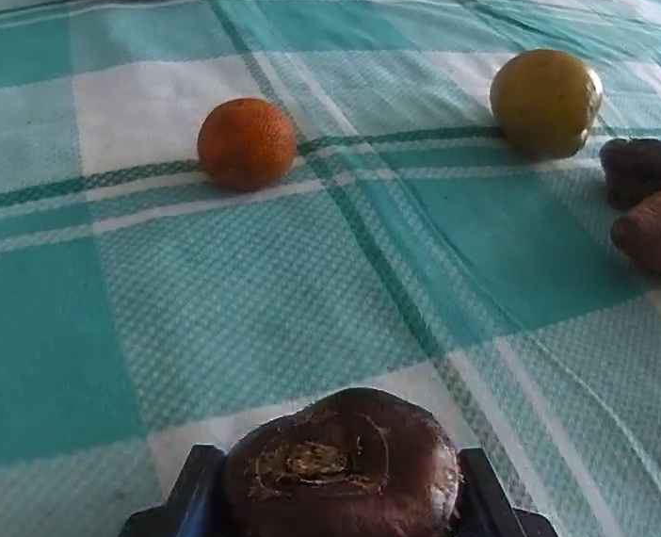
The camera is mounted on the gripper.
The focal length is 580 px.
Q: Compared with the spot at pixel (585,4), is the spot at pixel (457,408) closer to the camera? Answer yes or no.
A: yes
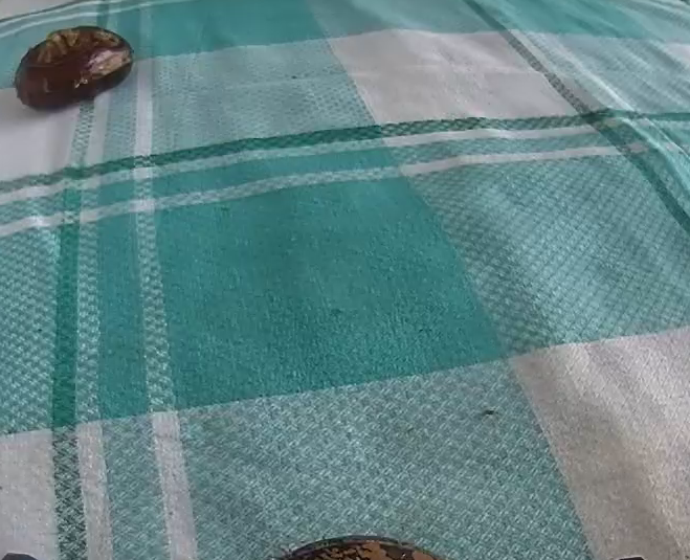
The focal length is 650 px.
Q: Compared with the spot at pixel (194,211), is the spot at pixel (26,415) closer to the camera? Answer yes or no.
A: yes
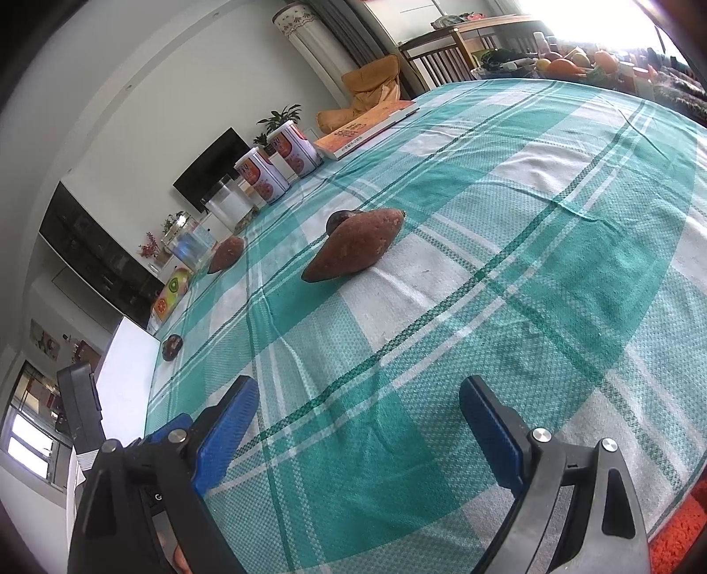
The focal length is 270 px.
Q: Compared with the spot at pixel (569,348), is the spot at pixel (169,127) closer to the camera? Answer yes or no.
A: no
